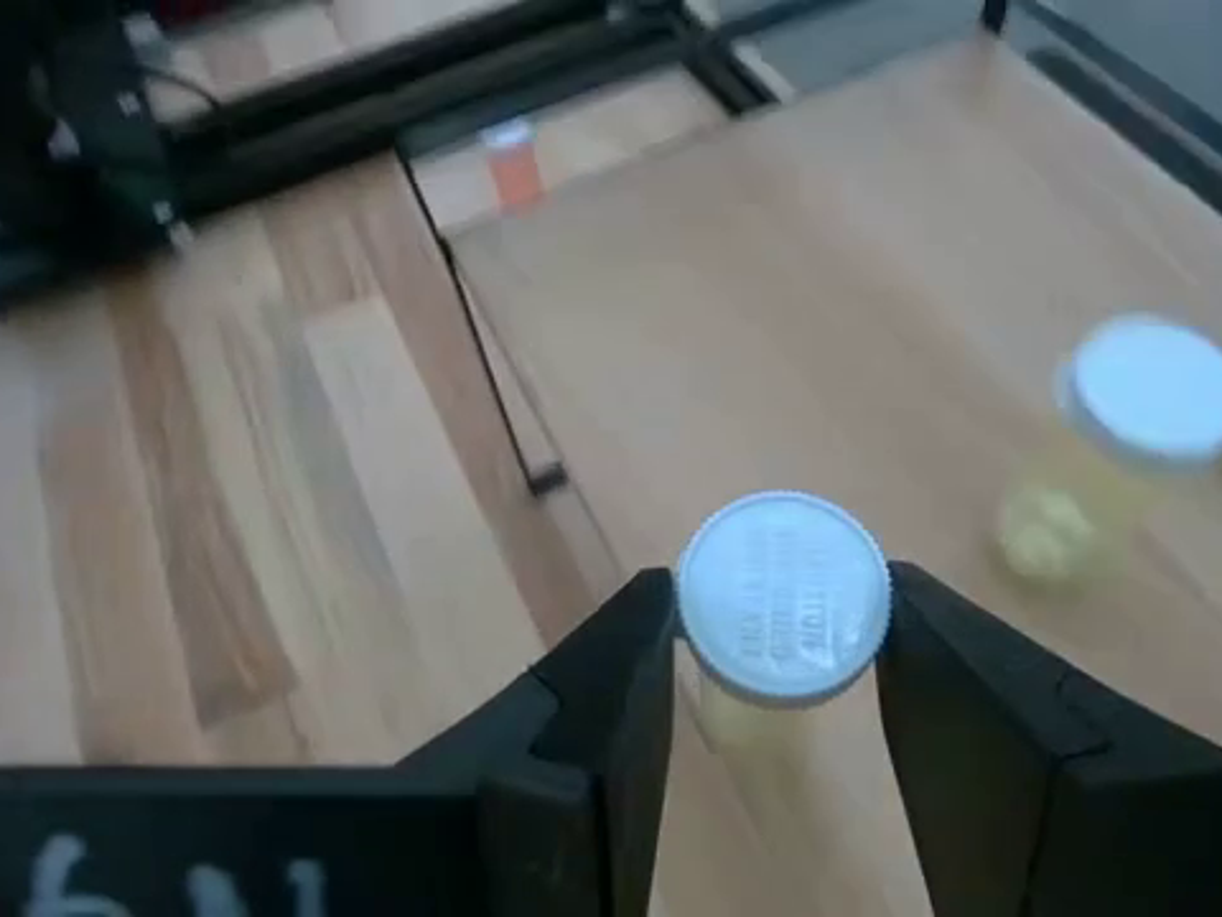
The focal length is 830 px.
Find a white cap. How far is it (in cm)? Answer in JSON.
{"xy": [785, 571], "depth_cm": 10.1}
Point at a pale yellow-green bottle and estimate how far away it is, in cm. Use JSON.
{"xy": [1151, 398], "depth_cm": 12.8}
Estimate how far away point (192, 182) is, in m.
0.454
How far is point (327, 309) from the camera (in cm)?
42.5
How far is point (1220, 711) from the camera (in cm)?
16.2
